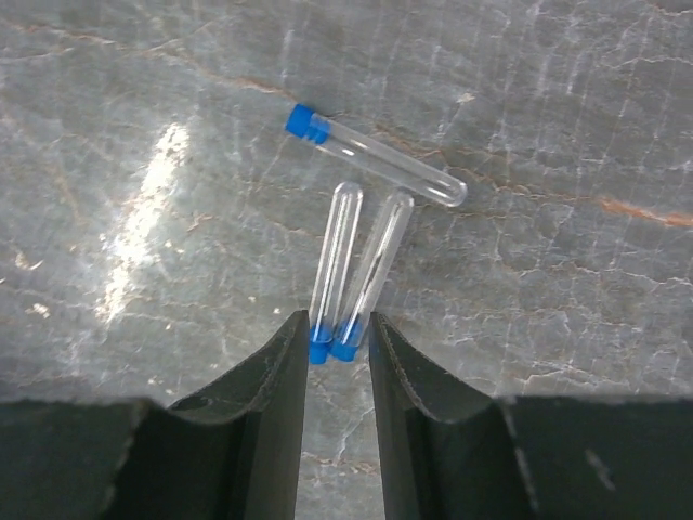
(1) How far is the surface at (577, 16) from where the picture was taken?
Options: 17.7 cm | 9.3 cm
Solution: 17.7 cm
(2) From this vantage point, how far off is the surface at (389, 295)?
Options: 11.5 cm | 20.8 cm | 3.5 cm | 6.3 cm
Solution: 20.8 cm
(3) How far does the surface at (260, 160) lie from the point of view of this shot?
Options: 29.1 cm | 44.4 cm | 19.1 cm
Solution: 19.1 cm
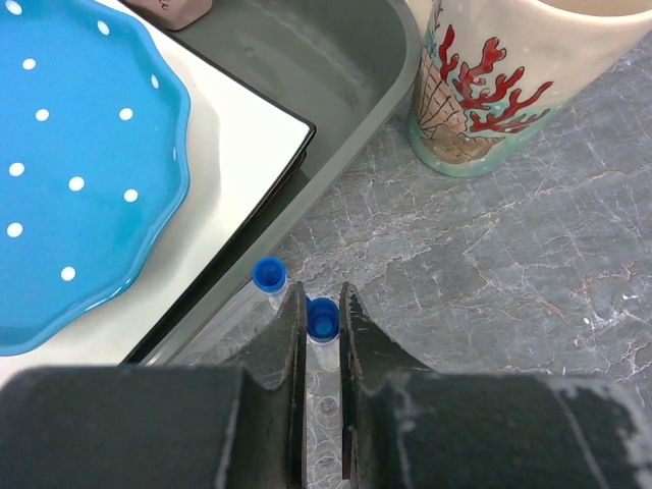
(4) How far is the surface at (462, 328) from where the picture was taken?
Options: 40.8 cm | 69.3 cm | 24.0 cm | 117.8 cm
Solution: 24.0 cm
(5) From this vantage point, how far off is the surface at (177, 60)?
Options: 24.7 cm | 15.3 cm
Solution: 24.7 cm
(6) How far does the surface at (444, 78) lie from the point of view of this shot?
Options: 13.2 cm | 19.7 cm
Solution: 19.7 cm
